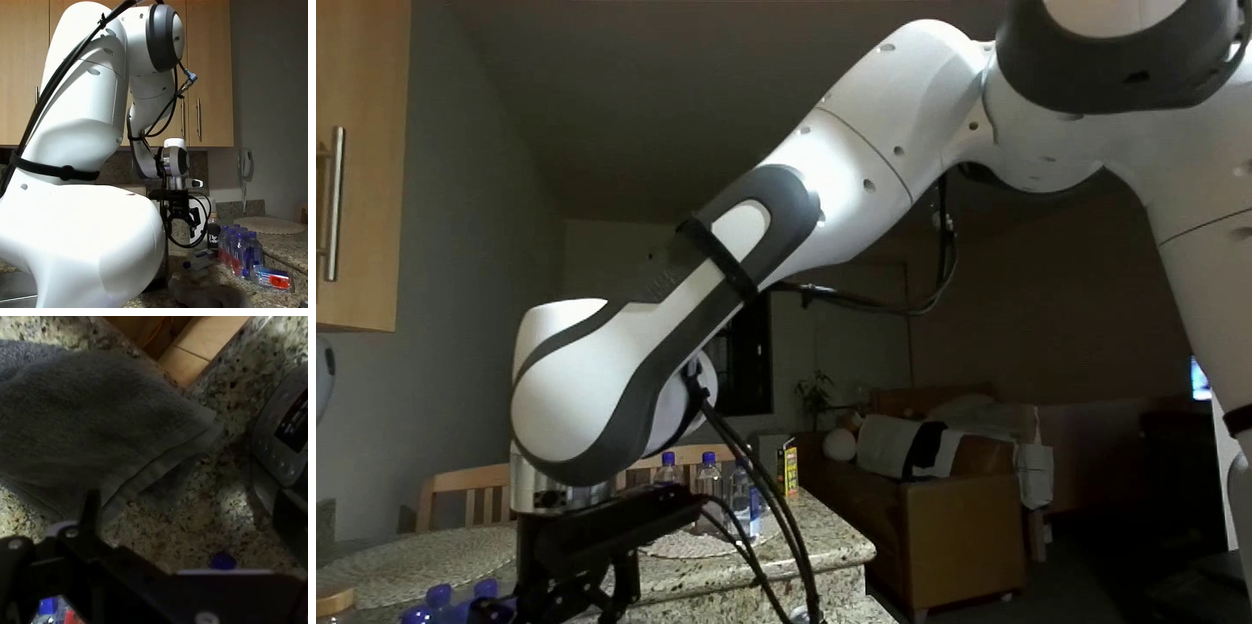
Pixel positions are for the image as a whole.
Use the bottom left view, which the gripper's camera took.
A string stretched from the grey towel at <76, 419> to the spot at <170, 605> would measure 26 cm.
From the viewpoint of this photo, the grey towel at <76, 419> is 31 cm away.
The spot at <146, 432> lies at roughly 34 cm from the camera.
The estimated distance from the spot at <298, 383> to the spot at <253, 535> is 25 cm.
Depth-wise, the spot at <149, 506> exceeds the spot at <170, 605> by 36 cm.
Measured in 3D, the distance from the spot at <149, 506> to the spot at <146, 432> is 13 cm.
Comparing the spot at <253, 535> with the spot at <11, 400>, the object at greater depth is the spot at <253, 535>.
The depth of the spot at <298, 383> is 29 cm.
